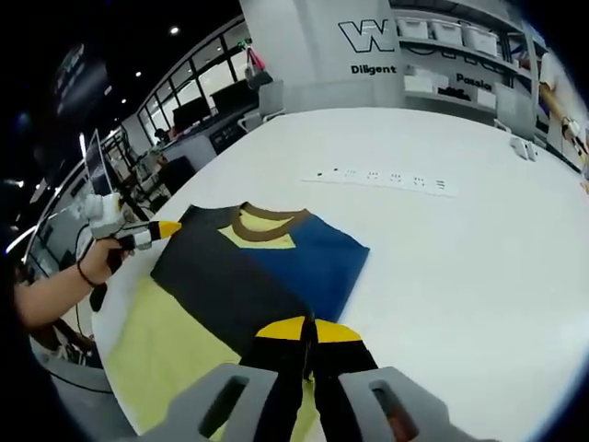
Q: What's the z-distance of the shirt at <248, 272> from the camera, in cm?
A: Approx. 23.1cm
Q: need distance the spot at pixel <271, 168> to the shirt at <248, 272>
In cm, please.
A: Approx. 28.6cm
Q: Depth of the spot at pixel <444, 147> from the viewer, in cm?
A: Approx. 35.3cm
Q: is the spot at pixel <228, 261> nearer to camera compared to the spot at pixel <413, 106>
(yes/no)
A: Yes
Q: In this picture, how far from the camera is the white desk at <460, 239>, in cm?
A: Approx. 19.2cm
